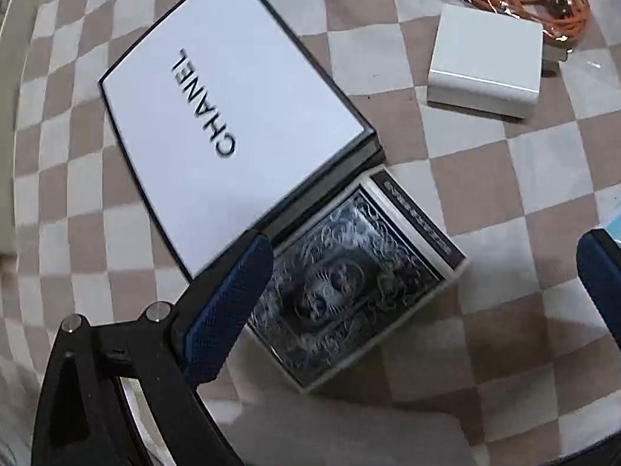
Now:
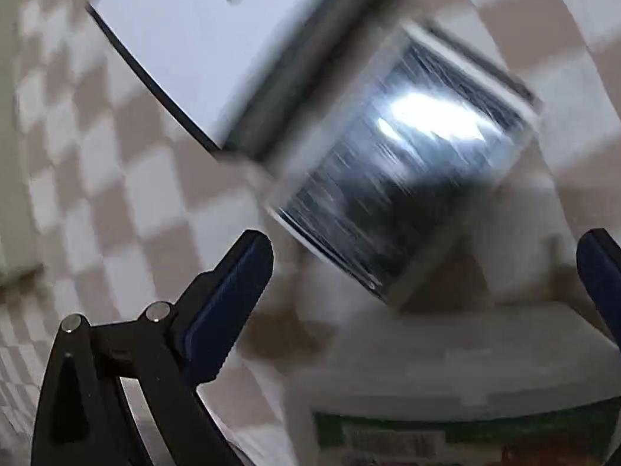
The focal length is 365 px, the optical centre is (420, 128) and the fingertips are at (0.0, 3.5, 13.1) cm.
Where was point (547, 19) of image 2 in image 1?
[494, 183]
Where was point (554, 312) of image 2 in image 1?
[439, 423]
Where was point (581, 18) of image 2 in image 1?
[527, 187]
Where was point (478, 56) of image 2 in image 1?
[419, 214]
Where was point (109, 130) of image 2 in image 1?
[97, 165]
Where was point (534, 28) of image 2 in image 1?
[480, 190]
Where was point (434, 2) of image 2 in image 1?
[394, 158]
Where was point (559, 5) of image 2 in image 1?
[510, 170]
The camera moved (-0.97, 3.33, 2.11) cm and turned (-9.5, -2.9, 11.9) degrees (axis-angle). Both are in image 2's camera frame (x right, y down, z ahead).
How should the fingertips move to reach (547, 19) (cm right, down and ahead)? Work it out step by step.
In image 1: (494, 183)
Lens distortion: too large to triangulate
Depth by eye ≈ 13.6 cm
Right of the camera ≈ 5.1 cm
Down from the camera ≈ -4.4 cm
Offset = (right, down, depth) − fingertips = (5.1, -4.4, 13.6) − (0.0, 3.5, 13.1) = (5.1, -7.9, 0.5) cm
Between the fingers? no
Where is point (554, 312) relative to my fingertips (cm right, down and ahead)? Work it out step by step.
In image 1: (439, 423)
Lens distortion: large, but it mostly cancels out here
With the camera's turn undone = (439, 423) rotated by (9.5, 2.9, -11.9) degrees = (503, 325)
Parallax in x = 503 − 554 = -51 px
Pixels from centre = 503 − 420 = 83 px
Depth = (focal length × move right − pixels from centre × move ahead) / parallax = (365 × (-0.97) − 83 × 2.11) / (-51) = (-354.05 − 175.13) / (-51) = -529.18 / (-51) = 10.4 cm
Right of the camera ≈ 4.4 cm
Down from the camera ≈ 6.1 cm
Offset = (right, down, depth) − fingertips = (4.4, 6.1, 10.4) − (0.0, 3.5, 13.1) = (4.4, 2.6, -2.7) cm
Between the fingers? maybe
